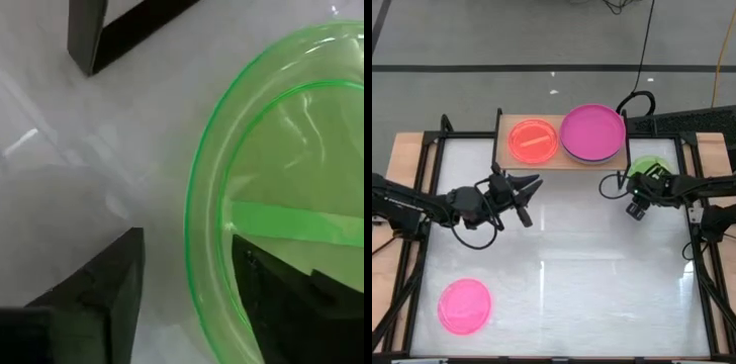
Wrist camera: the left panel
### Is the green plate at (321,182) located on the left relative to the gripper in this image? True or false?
false

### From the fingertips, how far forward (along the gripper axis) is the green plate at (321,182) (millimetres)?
18mm

